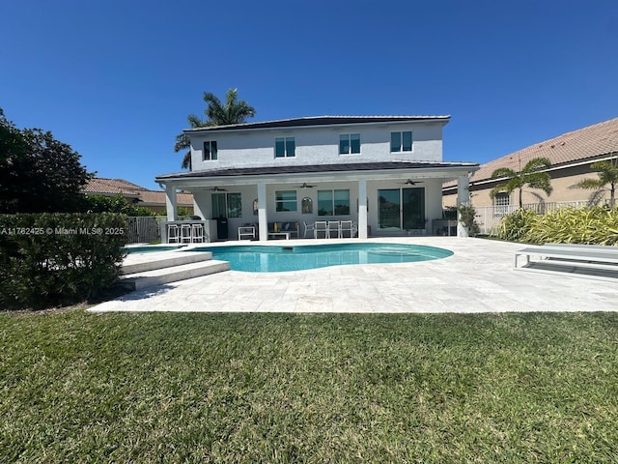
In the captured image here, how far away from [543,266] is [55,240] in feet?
34.2

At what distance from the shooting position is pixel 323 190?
51.4 ft

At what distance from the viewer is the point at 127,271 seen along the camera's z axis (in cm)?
553

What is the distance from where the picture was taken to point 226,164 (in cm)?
1692

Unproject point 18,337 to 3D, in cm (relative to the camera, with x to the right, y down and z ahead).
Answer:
(-359, 131, 302)

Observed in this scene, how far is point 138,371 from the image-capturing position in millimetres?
2340

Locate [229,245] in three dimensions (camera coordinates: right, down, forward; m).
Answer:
(-3.92, 0.64, 12.00)

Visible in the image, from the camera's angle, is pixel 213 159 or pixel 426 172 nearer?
pixel 426 172

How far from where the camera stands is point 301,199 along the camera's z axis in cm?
1584

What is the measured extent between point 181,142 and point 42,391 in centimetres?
2829

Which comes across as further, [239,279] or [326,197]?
[326,197]

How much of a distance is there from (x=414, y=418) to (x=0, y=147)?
1558 centimetres

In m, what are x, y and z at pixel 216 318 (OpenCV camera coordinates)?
(-1.29, 1.21, 3.42)

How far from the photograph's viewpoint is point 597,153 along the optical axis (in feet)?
41.6

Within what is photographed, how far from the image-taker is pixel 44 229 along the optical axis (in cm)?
391

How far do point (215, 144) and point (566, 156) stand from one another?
22.1m

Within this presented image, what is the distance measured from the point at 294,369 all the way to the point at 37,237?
4666 millimetres

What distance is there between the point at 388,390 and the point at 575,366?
1.81 m

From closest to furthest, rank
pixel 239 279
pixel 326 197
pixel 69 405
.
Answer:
pixel 69 405
pixel 239 279
pixel 326 197

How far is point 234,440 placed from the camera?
163 cm

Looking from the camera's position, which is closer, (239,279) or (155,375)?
(155,375)

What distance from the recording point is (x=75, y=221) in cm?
409

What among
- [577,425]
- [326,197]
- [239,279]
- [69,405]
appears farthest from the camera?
[326,197]
